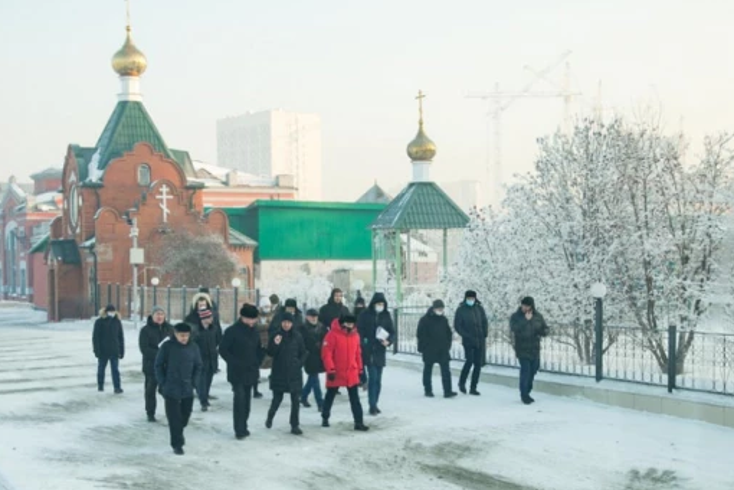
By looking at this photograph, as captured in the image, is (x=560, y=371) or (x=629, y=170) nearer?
(x=560, y=371)

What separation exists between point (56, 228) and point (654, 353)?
116 feet

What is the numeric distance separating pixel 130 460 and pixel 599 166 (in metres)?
12.7

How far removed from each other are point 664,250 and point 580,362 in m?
3.11

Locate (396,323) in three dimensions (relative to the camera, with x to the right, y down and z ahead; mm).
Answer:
(693, 1847, 20498)

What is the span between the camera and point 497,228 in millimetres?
23031

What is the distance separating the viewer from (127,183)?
133 ft

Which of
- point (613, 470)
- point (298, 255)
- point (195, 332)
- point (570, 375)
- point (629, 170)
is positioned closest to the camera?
point (613, 470)

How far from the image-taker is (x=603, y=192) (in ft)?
62.6

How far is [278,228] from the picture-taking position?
52900 mm

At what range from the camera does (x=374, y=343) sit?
44.4 ft

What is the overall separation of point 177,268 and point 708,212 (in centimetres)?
2622

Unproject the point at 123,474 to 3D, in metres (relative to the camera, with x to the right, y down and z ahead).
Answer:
(-2.69, 2.53, 9.50)

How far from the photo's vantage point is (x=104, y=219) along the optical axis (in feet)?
128

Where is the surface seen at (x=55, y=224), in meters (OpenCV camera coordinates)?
(-15.62, -1.05, 43.28)

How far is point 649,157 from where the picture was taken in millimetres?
18746

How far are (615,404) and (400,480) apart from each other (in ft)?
18.5

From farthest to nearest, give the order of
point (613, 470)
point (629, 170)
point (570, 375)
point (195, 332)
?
point (629, 170), point (570, 375), point (195, 332), point (613, 470)

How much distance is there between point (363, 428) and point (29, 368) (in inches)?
435

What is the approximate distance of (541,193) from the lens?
67.2 ft

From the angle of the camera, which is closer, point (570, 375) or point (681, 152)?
point (570, 375)

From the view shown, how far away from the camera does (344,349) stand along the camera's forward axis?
11896 millimetres
